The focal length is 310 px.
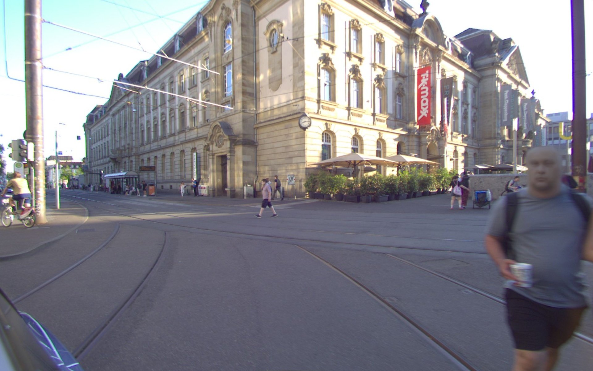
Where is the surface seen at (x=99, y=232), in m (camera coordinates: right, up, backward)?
(-5.94, -1.44, -9.52)

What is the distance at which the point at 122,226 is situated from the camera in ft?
35.3

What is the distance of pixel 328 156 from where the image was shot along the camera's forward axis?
25857 mm

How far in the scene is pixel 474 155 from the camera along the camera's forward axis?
47.8 meters

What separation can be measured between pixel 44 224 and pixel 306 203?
12.3 metres

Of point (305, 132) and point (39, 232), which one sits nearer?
point (39, 232)

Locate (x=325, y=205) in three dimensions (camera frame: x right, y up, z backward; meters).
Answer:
(1.90, -1.13, -17.37)

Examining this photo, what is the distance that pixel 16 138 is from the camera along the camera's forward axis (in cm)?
1110

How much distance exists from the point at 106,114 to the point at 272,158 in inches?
2400

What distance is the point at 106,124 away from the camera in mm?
71145

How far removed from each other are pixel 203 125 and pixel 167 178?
489 inches

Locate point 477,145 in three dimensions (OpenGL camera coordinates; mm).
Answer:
(28429, 5838, -47270)

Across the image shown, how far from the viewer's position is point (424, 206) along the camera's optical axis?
15910mm

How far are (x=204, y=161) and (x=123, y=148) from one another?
30978mm

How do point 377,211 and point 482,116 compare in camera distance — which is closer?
point 377,211

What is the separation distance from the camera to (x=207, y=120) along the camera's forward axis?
32.4 metres

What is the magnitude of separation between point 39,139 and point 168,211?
6388 mm

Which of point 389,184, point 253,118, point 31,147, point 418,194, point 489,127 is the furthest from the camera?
point 489,127

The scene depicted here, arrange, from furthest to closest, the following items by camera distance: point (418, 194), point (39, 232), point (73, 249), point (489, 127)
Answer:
1. point (489, 127)
2. point (418, 194)
3. point (39, 232)
4. point (73, 249)

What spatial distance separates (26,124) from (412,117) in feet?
105

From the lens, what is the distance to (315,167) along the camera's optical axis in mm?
23861

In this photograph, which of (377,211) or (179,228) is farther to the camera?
(377,211)

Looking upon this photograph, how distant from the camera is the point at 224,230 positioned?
9.61 metres
